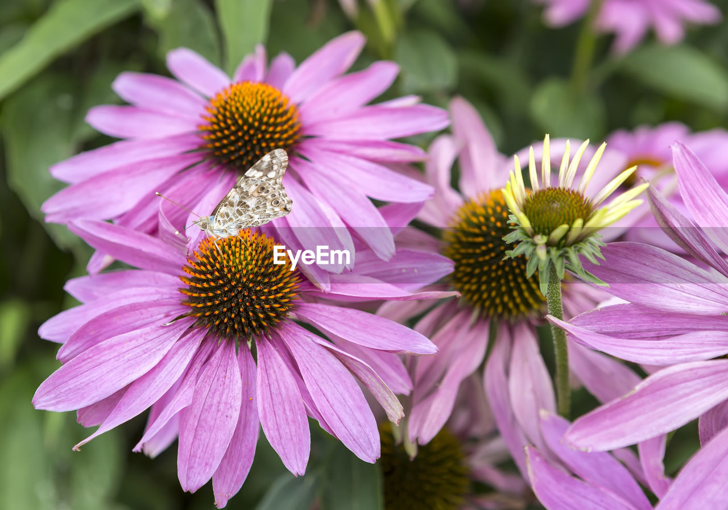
Prompt: Which lies at a shorter distance from the camera: pixel (309, 90) or the pink coneflower @ (213, 349)?
Response: The pink coneflower @ (213, 349)

Prompt: From the camera, how far is the pink petal @ (107, 367)? Round it. Say it as you would aloud.
Response: Twenty-five centimetres

Prompt: Judging from the image, how far is the drooping petal @ (240, 437) from the pink coneflower @ (213, 349)? Round it. Say it as you would aloud.
Response: Three centimetres

Prompt: Estimate the distance that separates the flower stem @ (559, 342) and the pink petal @ (107, 367). Round it. Say it as you would aloud.
Response: Twelve centimetres

Prompt: Could you estimate how far the flower stem @ (559, 342) is from the camera? Round it. Say it as you would aloud.
Response: Twenty-six centimetres

Prompt: In this photo, does the drooping petal @ (240, 437) lie less than 10 centimetres from the point the shot was taken from? Return a boolean.
Response: False

